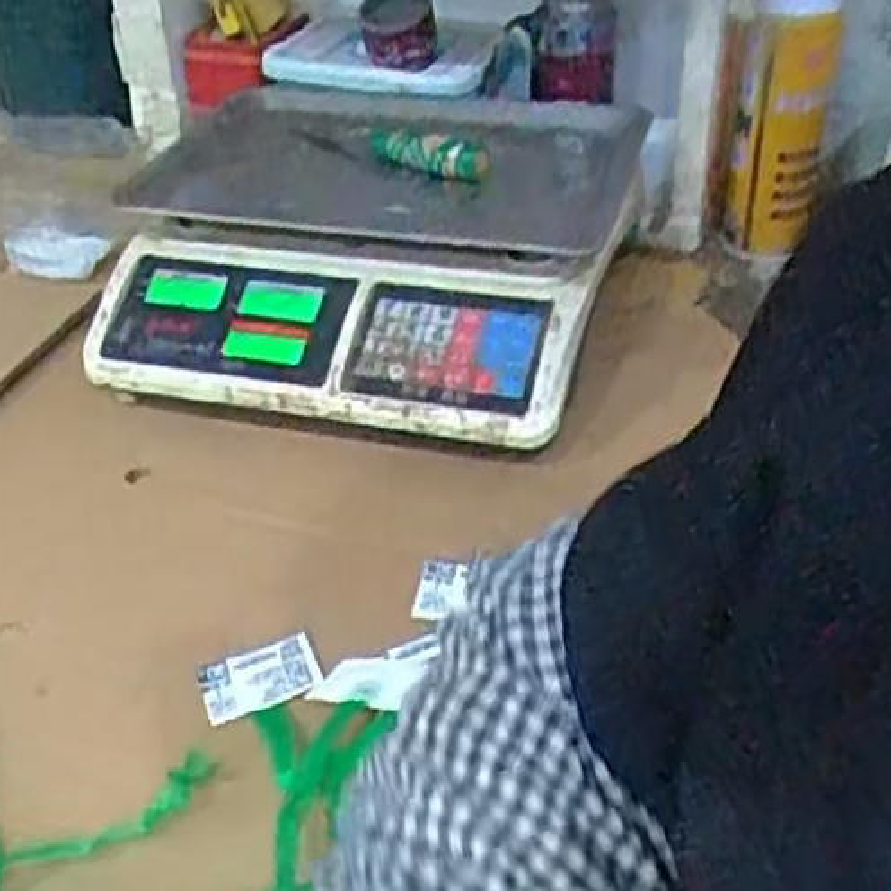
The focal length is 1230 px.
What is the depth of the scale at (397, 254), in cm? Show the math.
Opposite edges: (117, 201), (642, 201)
True size ≈ 37.9 cm
Size in the image = 642 − 117 = 525 px
Distance from the camera = focal length × true size / size in the image = 1230 × 37.9 / 525 = 88.8 cm
